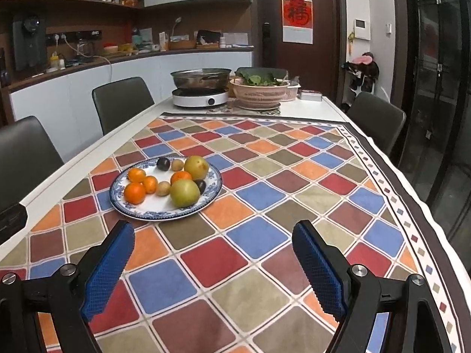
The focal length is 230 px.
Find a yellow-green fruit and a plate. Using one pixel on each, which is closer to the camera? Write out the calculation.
Yellow-green fruit: pixel (196, 166), depth ≈ 43.1 cm
Plate: pixel (157, 208), depth ≈ 38.0 cm
Depths: 38.0 < 43.1
Answer: plate
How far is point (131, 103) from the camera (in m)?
1.065
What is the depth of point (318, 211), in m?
0.356
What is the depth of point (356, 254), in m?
0.263
